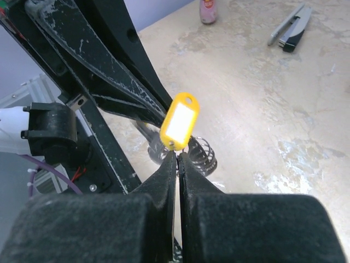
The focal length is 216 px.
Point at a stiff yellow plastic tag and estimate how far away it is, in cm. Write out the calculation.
Position in the image: (179, 119)
Edges: (166, 116), (193, 127)
Apparent size = sqrt((193 - 166)**2 + (127 - 116)**2) = 29 px
Physical size ~ 2.1 cm
Distance from the camera = focal length * physical size / apparent size = 216 * 2.1 / 29 = 15.6 cm
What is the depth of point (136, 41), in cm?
14.6
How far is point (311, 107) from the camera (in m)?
0.443
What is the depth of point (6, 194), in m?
0.444
